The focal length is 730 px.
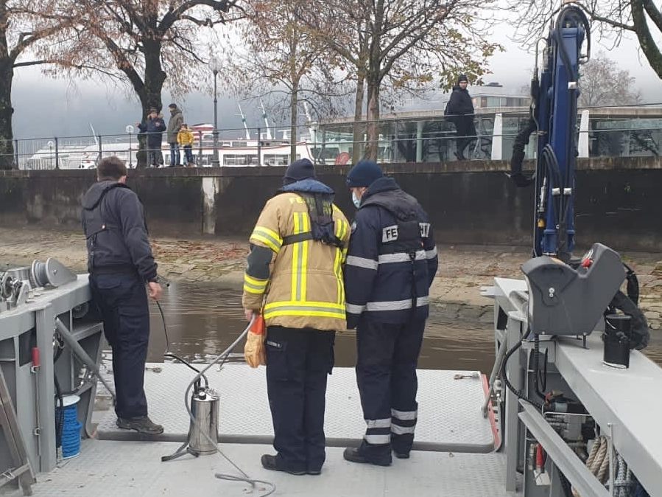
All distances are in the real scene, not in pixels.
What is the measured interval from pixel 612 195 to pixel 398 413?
11189mm

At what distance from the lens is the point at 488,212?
49.7ft

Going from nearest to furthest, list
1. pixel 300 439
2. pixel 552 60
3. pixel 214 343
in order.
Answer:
pixel 300 439 < pixel 552 60 < pixel 214 343

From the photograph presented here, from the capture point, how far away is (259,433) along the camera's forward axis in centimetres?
453

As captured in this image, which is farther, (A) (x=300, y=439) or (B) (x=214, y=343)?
(B) (x=214, y=343)

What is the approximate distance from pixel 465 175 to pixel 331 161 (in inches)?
145

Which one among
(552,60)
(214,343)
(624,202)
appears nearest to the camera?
(552,60)

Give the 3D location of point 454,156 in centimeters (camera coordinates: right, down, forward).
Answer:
(270, -200, 1592)

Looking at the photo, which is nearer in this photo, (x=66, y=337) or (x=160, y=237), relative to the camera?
(x=66, y=337)

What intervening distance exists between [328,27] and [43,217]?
34.4ft

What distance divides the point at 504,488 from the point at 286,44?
16.6 metres

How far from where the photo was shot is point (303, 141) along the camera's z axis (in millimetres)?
18859

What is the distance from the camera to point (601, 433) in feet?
8.06

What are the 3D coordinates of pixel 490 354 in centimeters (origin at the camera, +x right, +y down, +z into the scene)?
(203, 135, 932)

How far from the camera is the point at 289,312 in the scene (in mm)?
3783

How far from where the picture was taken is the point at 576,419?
299 centimetres

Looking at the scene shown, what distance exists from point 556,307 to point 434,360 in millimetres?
6138

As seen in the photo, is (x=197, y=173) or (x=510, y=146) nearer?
(x=510, y=146)

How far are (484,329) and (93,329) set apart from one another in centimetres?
739

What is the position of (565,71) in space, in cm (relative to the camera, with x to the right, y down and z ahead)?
(169, -128, 527)

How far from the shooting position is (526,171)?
572 inches

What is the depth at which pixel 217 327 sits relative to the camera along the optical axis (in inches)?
427

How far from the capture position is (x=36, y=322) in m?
3.78
